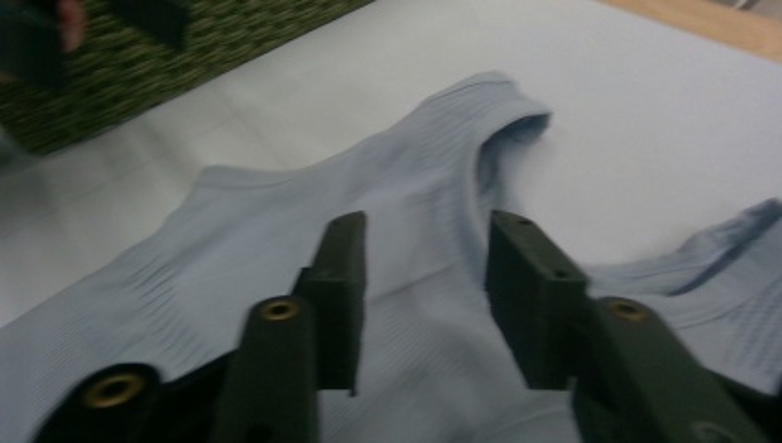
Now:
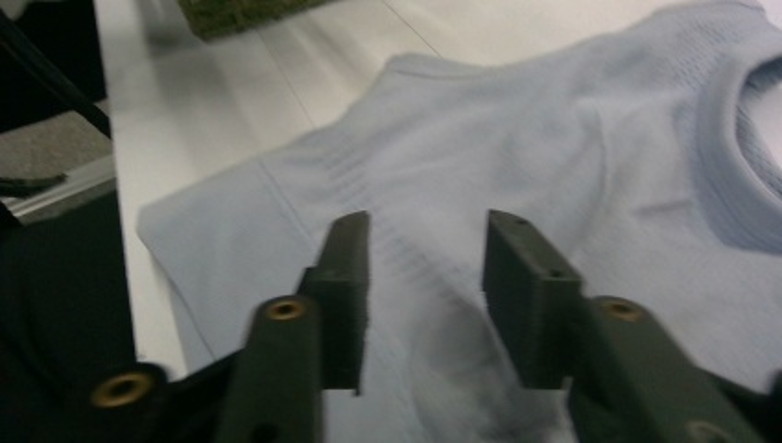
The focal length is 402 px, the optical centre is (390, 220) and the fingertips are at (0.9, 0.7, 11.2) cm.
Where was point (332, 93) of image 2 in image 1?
[161, 199]
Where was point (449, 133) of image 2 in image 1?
[252, 240]
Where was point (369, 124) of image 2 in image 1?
[177, 242]
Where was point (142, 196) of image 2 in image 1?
out of view
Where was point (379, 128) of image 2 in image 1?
[185, 245]
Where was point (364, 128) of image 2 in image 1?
[171, 247]
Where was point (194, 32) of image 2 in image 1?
[23, 151]
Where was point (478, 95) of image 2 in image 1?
[278, 201]
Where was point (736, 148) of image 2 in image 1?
[476, 219]
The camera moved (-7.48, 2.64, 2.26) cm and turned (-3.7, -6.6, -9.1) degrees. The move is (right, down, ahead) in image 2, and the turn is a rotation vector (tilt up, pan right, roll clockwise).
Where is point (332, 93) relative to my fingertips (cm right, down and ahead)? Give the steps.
In image 1: (161, 199)
Lens distortion: small
Corrected for the turn = (161, 199) rotated by (3.7, 6.6, 9.1) degrees = (225, 144)
Disparity in x = 225 - 332 = -107 px
Pixels from centre = 225 - 390 = -165 px
Depth = (focal length * move right - pixels from centre * move ahead) / disparity = (402 * (-7.48) - (-165) * 2.26) / (-107) = (-3006.96 - (-372.9)) / (-107) = -2634.06 / (-107) = 24.6 cm
Right of the camera = (x - centre x) * depth / focal length = (332 - 390) * 24.6 / 402 = -3.5 cm
Down from the camera = (y - centre y) * depth / focal length = (93 - 220) * 24.6 / 402 = -7.8 cm
Offset = (right, down, depth) - fingertips = (-3.5, -7.8, 24.6) - (0.9, 0.7, 11.2) = (-4.4, -8.5, 13.4) cm
Is that point where the fingertips would close? no
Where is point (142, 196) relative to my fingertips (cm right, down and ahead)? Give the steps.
In image 1: out of view, so can't triangulate
Depth: about 20.9 cm
Right of the camera = (x - centre x) * depth / focal length = (142 - 390) * 20.9 / 402 = -12.9 cm
Down from the camera = (y - centre y) * depth / focal length = (196 - 220) * 20.9 / 402 = -1.2 cm
Offset = (right, down, depth) - fingertips = (-12.9, -1.2, 20.9) - (0.9, 0.7, 11.2) = (-13.8, -1.9, 9.7) cm
Is that point where the fingertips would close? no
